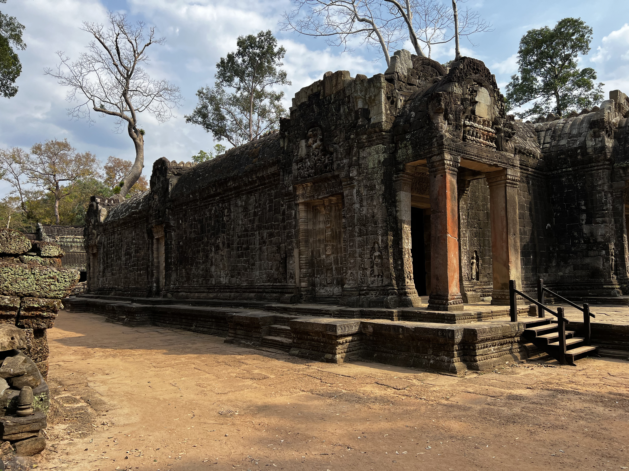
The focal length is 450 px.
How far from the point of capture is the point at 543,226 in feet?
35.2

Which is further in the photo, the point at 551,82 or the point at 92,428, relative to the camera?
the point at 551,82

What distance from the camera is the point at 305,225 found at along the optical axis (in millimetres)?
9914

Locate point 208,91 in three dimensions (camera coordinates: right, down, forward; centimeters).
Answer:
(-667, -906, 2822)

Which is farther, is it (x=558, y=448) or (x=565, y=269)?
(x=565, y=269)

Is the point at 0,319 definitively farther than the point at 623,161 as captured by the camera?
No

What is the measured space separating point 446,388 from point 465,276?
4772mm

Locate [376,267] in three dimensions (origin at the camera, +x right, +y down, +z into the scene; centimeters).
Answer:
(111, 57, 796)

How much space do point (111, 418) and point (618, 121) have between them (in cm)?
1211

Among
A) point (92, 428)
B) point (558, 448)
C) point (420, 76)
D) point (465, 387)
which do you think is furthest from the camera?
point (420, 76)

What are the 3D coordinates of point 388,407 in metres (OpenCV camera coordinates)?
(0.75, 1.75, 4.55)

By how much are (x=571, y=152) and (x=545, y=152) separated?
581mm

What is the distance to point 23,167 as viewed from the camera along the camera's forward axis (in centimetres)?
3819

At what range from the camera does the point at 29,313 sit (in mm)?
4422

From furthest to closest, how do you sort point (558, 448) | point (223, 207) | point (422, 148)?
point (223, 207) → point (422, 148) → point (558, 448)

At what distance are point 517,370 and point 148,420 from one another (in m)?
4.67

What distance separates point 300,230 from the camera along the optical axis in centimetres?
988

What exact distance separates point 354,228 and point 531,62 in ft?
59.7

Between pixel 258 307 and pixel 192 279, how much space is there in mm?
4154

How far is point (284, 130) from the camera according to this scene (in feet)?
34.2

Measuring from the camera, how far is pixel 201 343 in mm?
9484

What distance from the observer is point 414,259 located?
10.8m

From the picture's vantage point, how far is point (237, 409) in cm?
463
